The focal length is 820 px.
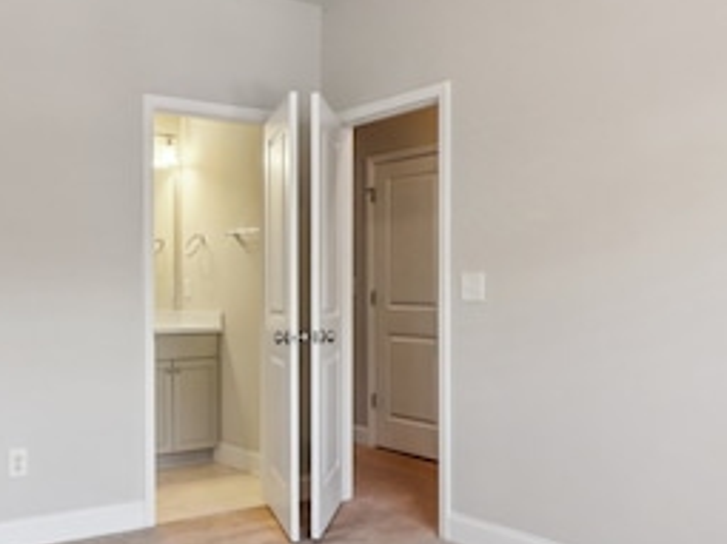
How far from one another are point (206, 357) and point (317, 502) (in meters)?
1.76

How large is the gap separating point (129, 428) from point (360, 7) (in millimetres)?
2437

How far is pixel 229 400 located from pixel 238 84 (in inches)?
80.6

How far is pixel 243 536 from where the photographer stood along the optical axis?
12.0 feet

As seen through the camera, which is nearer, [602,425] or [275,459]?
[602,425]

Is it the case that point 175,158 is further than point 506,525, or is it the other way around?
point 175,158

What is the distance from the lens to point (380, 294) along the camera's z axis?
20.2 ft

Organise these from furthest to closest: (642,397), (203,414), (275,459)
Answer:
(203,414)
(275,459)
(642,397)

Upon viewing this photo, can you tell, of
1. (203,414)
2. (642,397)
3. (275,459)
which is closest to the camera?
(642,397)

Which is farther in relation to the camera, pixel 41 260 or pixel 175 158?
pixel 175 158

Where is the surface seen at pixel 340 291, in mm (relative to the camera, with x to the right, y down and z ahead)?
(-148, 111, 4294)

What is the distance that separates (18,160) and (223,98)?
3.79 feet

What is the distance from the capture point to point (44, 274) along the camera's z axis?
347 centimetres

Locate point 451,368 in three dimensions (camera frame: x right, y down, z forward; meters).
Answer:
(0.37, 0.45, 3.79)

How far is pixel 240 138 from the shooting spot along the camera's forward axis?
17.2 ft

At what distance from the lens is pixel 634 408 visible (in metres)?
3.16

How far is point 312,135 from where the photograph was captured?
3.83 m

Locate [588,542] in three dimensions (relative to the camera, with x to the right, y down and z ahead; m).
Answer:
(0.84, 1.05, 3.27)

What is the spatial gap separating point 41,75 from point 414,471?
330 cm

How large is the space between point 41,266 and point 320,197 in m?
1.35

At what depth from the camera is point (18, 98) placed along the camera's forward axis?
342 centimetres

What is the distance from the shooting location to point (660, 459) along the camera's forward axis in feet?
10.1

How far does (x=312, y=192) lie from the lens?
386 centimetres
